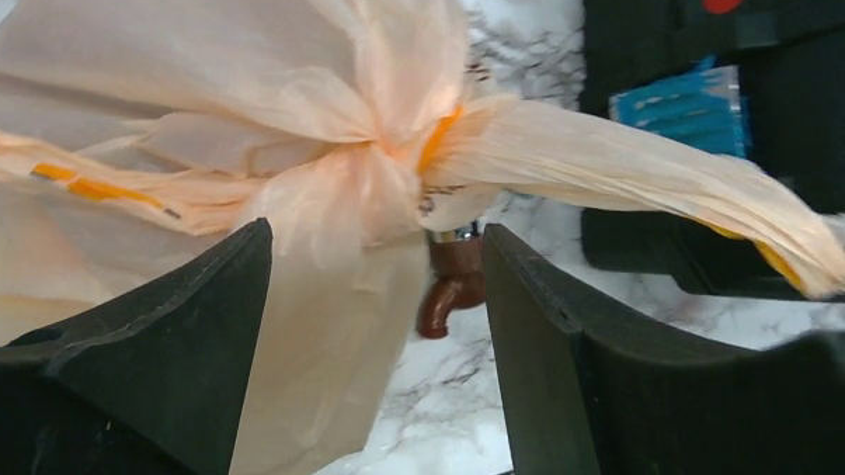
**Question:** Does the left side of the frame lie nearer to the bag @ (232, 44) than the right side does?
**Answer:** Yes

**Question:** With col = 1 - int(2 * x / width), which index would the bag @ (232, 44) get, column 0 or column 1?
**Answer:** Column 1

